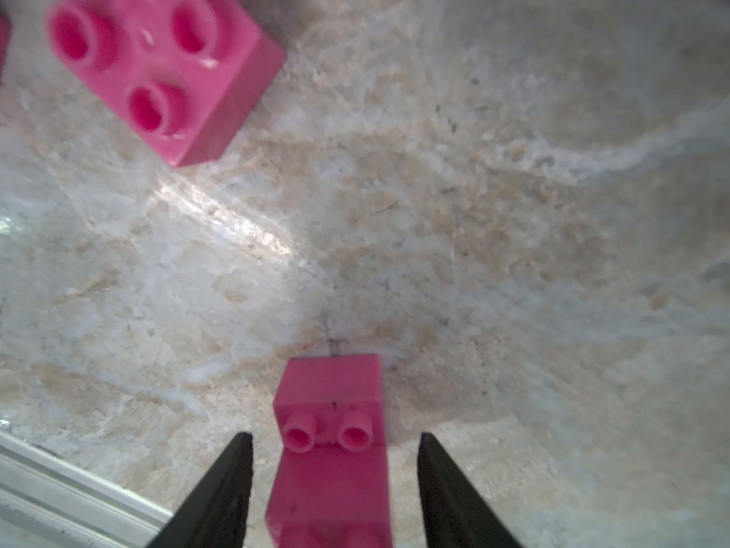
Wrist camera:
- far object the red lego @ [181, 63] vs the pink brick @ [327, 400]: The pink brick
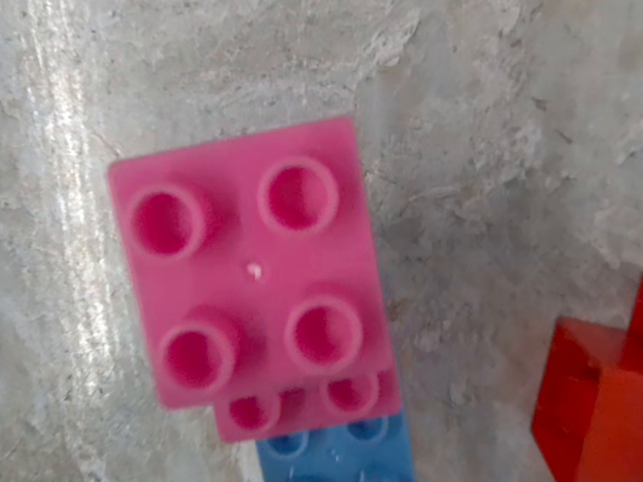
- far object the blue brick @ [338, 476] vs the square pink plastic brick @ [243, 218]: The blue brick
